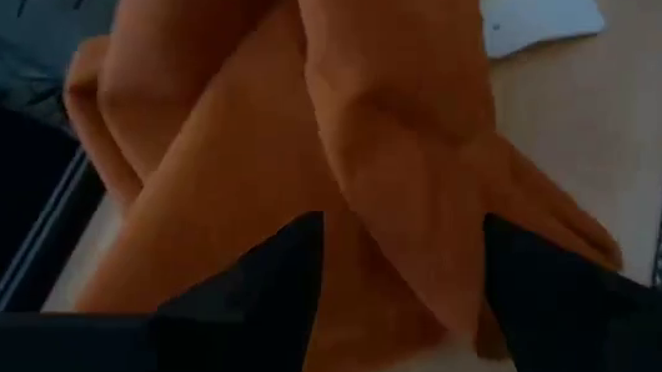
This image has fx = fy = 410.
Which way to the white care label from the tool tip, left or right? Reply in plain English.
Right, that's it.
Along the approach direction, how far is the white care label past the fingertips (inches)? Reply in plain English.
3.9 in.
